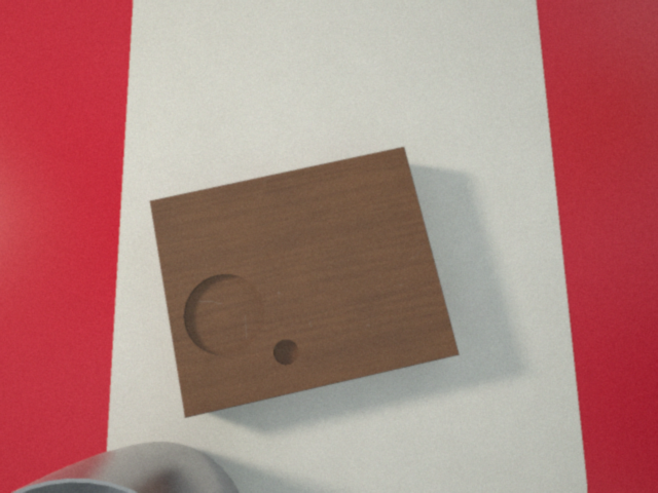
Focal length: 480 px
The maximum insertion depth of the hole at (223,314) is 0.3 centimetres.
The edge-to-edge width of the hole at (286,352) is 1.3 centimetres.
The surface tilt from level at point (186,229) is 0 degrees.
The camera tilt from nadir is 10 degrees.
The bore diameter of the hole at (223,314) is 4.3 centimetres.
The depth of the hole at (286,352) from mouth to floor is 0.5 centimetres.
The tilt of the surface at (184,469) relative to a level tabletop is 86 degrees.
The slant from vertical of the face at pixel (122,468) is 1 degree.
